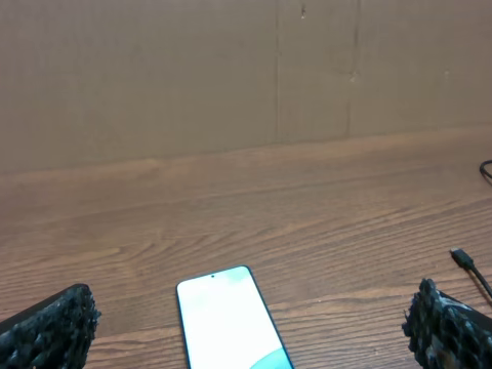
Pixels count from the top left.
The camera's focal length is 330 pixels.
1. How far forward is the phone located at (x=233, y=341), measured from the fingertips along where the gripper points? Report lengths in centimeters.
about 11.6 centimeters
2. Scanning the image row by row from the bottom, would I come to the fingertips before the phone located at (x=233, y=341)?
nope
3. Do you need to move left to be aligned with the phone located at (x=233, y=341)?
yep
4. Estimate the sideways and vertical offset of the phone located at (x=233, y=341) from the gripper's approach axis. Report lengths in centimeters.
left: 2.0 centimeters, down: 16.2 centimeters
